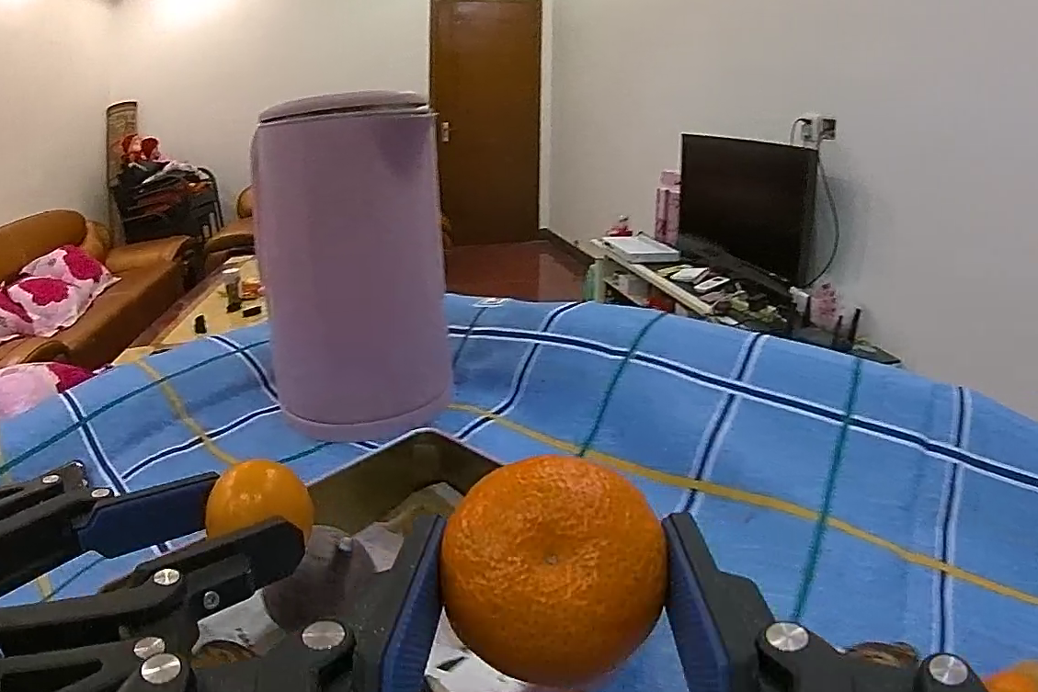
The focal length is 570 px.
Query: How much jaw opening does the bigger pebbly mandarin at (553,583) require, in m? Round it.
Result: Approximately 0.04 m.
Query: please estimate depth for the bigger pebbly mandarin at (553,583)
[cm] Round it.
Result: 10 cm.
